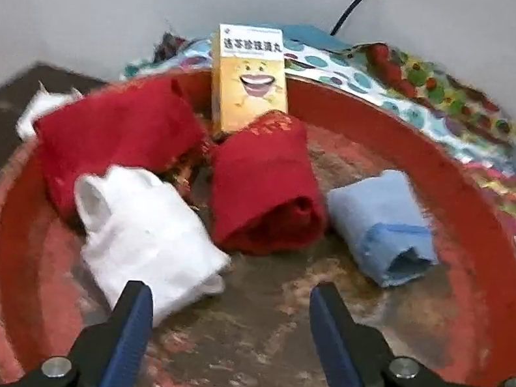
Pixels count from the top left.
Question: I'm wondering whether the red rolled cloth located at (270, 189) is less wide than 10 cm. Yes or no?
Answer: yes

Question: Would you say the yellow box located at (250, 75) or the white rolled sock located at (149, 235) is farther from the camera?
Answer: yellow box

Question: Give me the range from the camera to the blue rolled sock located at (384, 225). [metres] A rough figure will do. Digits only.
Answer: 0.21

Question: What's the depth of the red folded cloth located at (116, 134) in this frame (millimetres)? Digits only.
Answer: 225

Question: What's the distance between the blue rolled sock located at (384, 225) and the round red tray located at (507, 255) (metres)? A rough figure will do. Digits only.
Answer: 0.10

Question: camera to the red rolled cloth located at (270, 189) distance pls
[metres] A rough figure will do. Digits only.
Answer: 0.21

